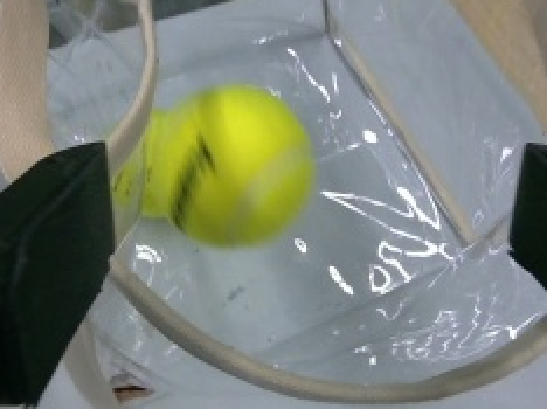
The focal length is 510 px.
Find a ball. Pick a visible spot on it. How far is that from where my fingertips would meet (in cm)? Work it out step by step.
Where the fingertips would meet: at (310, 169), depth ≈ 11.2 cm
Ball: at (206, 171), depth ≈ 30.7 cm
Forward = object depth − fingertip depth = 30.7 − 11.2 = 19.5 cm
Right of the fingertips ≈ -4.7 cm
Down from the fingertips ≈ 1.3 cm
Distance = √(forward² + right² + down²) = √(19.5² + (-4.7)² + 1.3²) = 20.1 cm
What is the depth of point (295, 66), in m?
0.393
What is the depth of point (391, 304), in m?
0.312
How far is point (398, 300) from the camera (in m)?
0.314
